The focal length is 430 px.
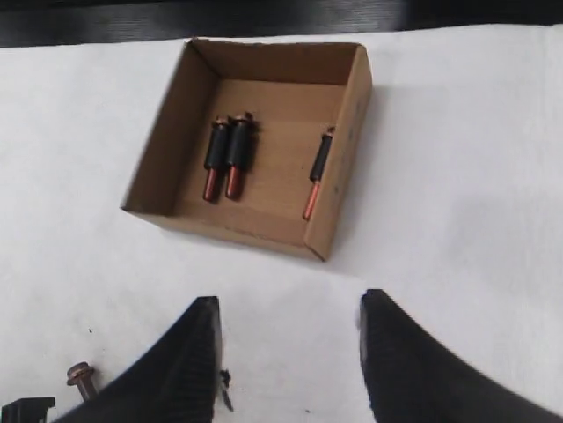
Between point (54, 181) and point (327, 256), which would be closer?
point (327, 256)

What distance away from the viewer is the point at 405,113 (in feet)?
1.087

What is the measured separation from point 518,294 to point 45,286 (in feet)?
1.215

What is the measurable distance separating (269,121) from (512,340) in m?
0.235

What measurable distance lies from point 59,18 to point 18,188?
0.697ft

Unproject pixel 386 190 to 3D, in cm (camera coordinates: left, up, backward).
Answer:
(-7.4, 0.3, -31.5)

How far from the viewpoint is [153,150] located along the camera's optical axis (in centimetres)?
33.6

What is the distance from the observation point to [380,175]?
321 millimetres

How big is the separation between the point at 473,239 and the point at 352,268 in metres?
0.082

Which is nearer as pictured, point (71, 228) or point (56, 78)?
point (71, 228)

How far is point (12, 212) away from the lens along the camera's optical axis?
0.424 metres

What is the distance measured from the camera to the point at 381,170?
1.055ft

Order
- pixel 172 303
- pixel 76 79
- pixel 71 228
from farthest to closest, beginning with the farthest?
pixel 76 79, pixel 71 228, pixel 172 303

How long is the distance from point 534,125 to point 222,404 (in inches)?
11.30

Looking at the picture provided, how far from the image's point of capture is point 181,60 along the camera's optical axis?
1.168ft

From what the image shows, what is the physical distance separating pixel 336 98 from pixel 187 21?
0.190 metres

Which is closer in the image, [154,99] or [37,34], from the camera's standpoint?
[154,99]

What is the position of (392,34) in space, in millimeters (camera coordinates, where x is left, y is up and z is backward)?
(-89, 132, -358)

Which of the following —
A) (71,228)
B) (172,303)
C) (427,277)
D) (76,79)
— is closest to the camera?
(427,277)

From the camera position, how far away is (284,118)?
0.362 m

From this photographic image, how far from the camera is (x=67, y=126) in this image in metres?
0.441

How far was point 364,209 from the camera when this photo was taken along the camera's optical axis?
0.316 m

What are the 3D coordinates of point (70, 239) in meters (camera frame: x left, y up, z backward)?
(0.192, -0.039, -0.390)
